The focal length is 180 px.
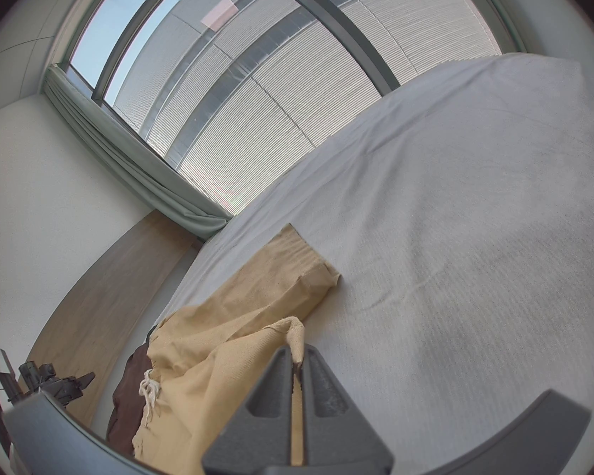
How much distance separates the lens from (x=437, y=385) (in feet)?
0.200

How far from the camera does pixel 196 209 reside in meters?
1.170

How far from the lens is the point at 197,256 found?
1.159 metres

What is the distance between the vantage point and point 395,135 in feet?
1.041

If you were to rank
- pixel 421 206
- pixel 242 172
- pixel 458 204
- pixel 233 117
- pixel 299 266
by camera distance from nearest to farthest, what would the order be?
pixel 458 204, pixel 421 206, pixel 299 266, pixel 233 117, pixel 242 172

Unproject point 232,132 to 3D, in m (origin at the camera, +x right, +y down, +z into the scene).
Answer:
(-0.394, -0.652, 1.020)

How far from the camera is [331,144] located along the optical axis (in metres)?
0.682

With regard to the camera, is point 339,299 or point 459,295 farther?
point 339,299

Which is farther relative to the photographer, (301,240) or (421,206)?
(301,240)

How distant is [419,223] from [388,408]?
5.58 inches

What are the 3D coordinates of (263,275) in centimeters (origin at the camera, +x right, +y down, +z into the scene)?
(-4.7, 5.4, 25.4)

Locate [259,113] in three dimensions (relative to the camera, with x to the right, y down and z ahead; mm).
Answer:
(-217, -734, 966)

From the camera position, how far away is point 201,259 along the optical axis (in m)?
0.932

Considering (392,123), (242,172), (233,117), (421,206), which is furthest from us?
(242,172)

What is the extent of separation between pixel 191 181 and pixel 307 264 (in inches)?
51.20

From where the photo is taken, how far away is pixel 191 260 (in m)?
1.188

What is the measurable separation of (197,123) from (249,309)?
127.5 cm

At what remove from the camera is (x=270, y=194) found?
794mm

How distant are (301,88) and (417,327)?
3.956 feet

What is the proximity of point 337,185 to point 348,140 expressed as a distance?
0.315 m

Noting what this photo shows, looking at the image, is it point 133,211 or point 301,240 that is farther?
point 133,211

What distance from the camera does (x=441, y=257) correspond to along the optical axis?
4.25 inches

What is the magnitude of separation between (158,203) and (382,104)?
4.610 ft
